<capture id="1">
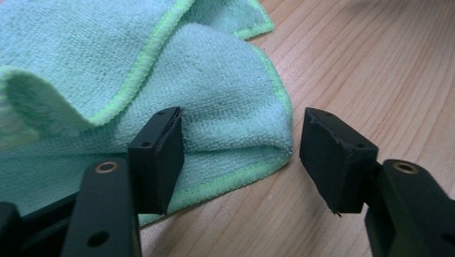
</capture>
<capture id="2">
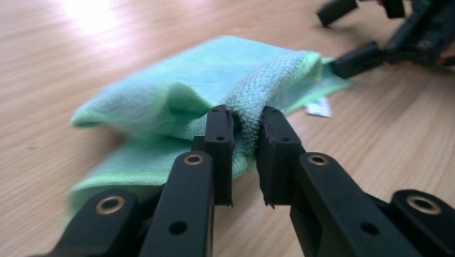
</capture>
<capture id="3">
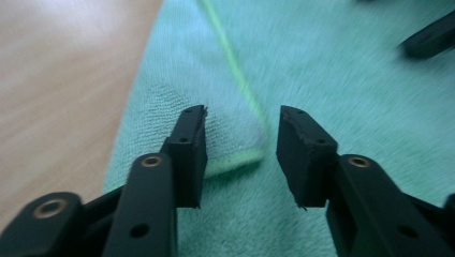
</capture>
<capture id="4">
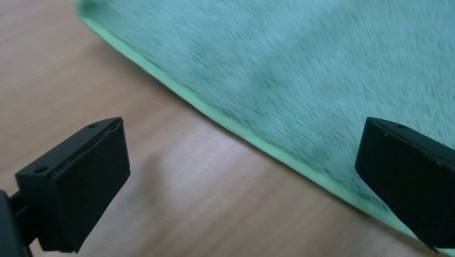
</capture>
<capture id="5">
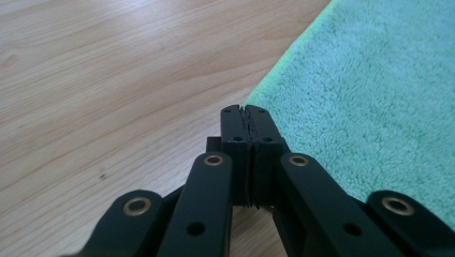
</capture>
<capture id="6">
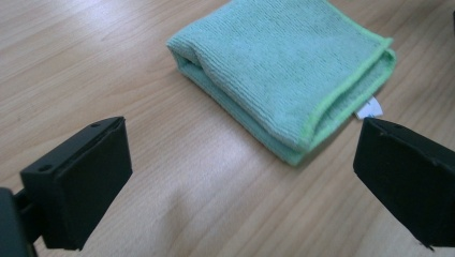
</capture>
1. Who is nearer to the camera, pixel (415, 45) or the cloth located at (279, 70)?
the cloth located at (279, 70)
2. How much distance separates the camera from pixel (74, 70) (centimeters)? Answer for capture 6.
approximately 18.0 cm
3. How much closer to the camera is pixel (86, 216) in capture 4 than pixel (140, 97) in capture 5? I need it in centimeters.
6.0 cm
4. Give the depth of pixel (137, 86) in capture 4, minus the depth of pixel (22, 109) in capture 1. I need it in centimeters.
5.4 cm
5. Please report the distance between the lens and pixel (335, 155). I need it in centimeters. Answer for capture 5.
approximately 9.9 cm
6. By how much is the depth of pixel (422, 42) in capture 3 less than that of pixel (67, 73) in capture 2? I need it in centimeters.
5.9 cm
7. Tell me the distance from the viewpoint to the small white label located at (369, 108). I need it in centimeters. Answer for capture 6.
approximately 16.2 cm
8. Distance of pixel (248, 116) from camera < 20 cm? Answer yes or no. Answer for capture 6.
yes
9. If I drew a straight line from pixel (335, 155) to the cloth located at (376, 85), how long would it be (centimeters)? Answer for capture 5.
approximately 5.1 cm
